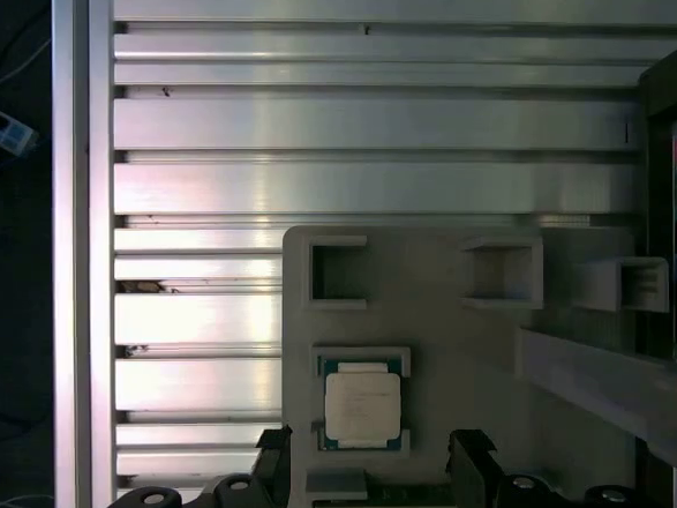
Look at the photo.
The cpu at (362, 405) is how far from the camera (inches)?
It's about 10.1 inches away.

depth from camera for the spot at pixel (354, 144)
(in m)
0.283 metres, roughly.

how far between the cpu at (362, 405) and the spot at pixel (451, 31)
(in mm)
That's roughly 234 millimetres.

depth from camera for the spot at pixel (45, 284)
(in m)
That's 1.074 metres.

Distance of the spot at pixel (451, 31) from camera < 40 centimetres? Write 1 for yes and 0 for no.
1

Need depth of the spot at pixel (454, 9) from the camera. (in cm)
I'd say 28.7 centimetres.

